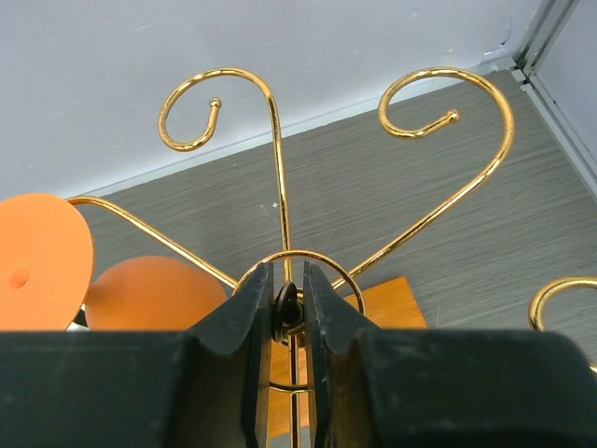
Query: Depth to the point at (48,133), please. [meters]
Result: It's about 0.476 meters away.
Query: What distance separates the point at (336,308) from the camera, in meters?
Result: That's 0.095 meters.
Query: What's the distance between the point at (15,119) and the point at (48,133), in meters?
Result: Approximately 0.038 meters.
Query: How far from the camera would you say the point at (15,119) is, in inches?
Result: About 17.5 inches.
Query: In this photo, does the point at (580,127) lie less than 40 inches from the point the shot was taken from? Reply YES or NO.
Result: YES
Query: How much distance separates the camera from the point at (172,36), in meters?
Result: Depth: 0.402 meters.
